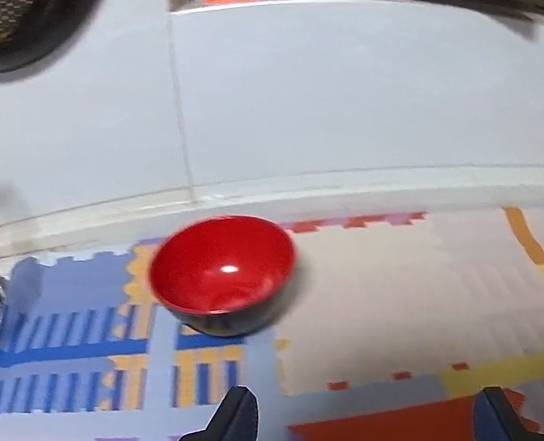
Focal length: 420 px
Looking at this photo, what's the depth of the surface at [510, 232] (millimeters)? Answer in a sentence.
Along the camera's viewing axis, the surface at [510, 232] is 419 millimeters out.
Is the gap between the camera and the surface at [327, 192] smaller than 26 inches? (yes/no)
Yes.
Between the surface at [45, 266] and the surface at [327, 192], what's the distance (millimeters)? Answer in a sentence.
distance from the surface at [45, 266] to the surface at [327, 192] is roughly 331 millimeters
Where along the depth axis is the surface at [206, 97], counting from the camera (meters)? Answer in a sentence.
From the lens, the surface at [206, 97] is about 0.391 meters away.
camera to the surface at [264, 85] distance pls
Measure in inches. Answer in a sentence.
In this image, the depth of the surface at [264, 85] is roughly 15.3 inches.
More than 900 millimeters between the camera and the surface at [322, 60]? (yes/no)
No.
